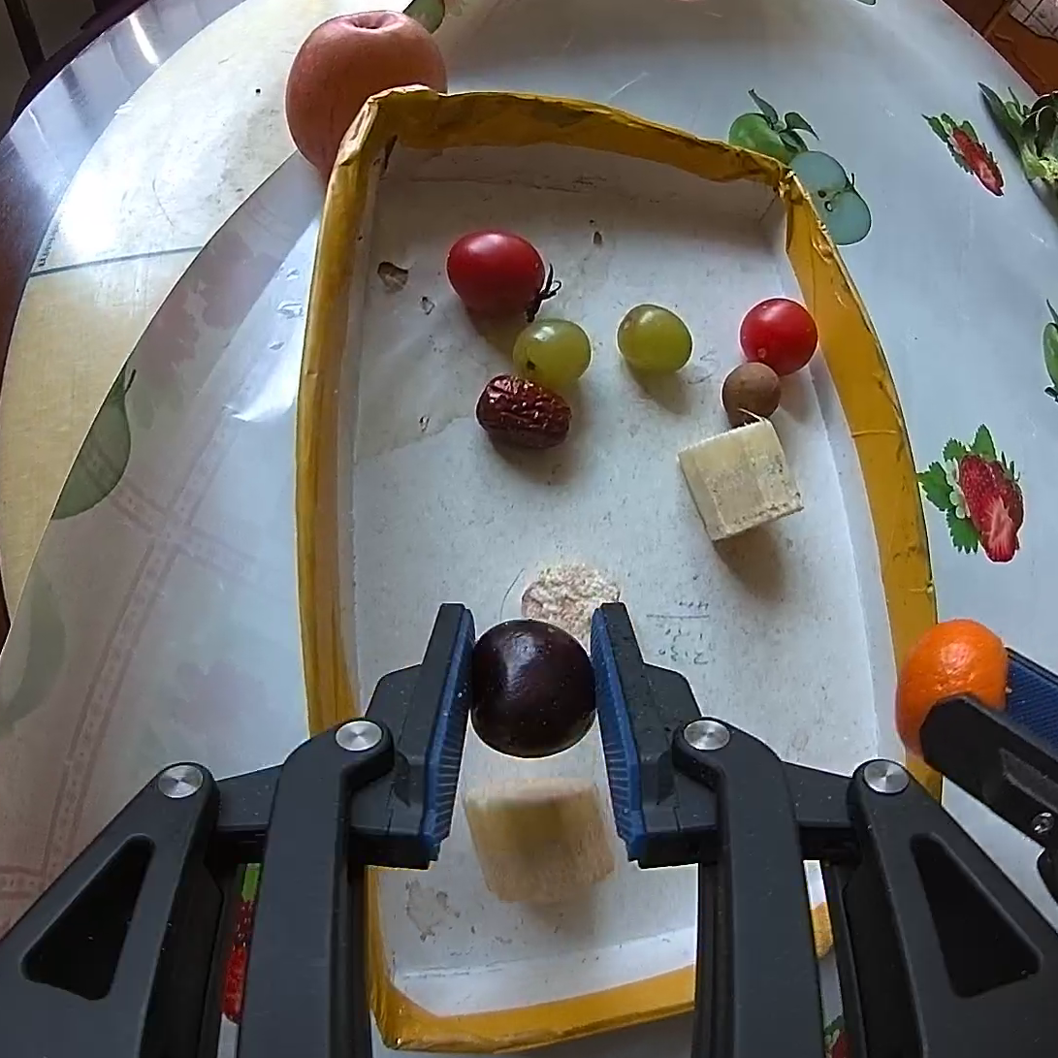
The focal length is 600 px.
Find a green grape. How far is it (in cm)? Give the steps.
Pixel: (654, 336)
Edges: (654, 304), (654, 372)
Apparent size = 372 - 304 = 68 px
Real size ≈ 2.4 cm
Depth = focal length · real size / apparent size = 600 · 2.4 / 68 = 21.2 cm
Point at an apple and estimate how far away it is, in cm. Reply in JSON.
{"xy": [352, 56], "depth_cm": 17.7}
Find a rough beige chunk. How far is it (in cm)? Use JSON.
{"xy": [540, 835], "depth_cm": 12.4}
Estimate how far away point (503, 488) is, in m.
0.190
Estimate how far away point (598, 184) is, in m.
0.236
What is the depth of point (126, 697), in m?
0.141
